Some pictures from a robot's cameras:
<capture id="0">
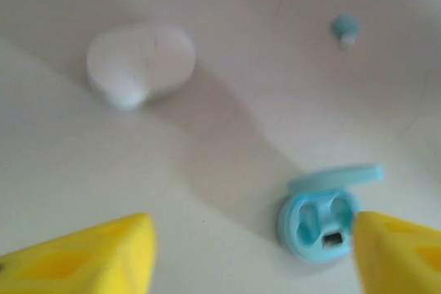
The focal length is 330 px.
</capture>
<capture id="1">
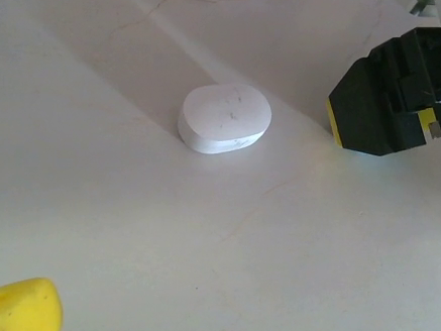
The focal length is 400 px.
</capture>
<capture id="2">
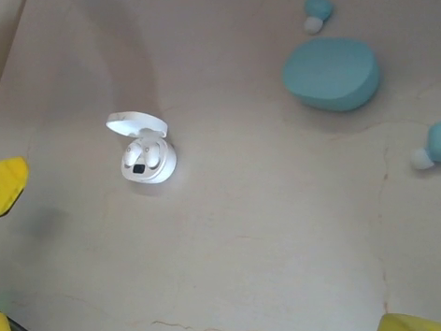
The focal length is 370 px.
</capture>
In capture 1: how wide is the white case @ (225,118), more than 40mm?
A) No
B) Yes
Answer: B
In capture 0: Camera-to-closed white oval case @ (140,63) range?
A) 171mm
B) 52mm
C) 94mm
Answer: A
